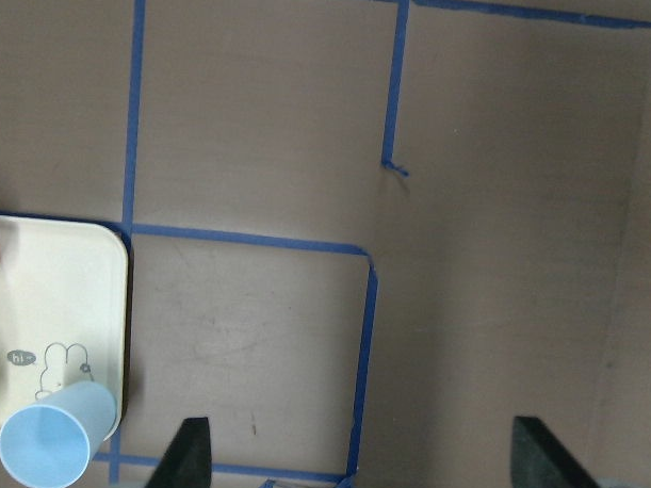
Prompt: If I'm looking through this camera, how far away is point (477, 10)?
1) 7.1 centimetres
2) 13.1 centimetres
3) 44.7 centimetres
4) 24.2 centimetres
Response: 3) 44.7 centimetres

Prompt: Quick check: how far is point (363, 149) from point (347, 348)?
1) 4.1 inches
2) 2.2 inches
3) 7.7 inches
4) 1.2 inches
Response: 3) 7.7 inches

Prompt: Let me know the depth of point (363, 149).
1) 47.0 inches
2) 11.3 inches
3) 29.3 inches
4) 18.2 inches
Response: 4) 18.2 inches

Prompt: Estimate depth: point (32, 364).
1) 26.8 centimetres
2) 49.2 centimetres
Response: 2) 49.2 centimetres

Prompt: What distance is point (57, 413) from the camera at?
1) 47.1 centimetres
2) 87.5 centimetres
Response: 1) 47.1 centimetres

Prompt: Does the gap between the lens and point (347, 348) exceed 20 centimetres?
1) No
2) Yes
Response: 2) Yes

